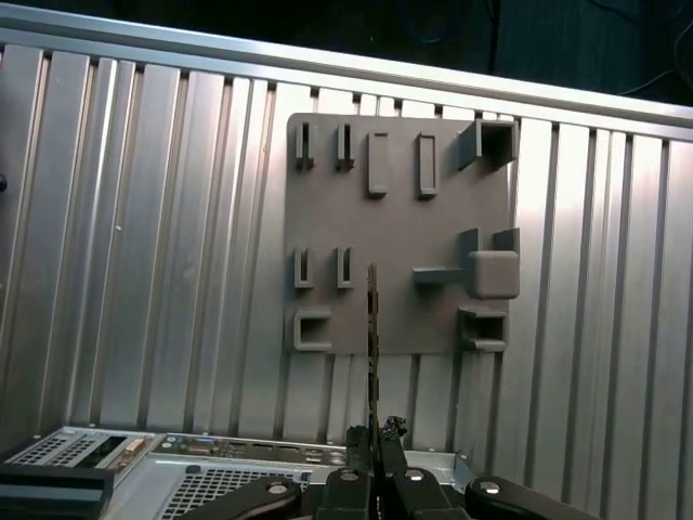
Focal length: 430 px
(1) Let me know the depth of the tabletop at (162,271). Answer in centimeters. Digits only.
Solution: 37.7
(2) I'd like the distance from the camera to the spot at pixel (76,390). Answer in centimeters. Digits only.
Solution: 36.7
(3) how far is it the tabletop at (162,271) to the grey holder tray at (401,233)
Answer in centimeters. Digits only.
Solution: 21.5
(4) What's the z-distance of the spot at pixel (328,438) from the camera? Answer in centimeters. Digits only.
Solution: 38.5
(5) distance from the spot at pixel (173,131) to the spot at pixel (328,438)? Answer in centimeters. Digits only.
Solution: 30.8
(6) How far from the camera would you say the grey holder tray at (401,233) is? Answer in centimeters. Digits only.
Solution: 39.3
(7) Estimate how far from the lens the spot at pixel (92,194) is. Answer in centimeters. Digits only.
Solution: 37.4
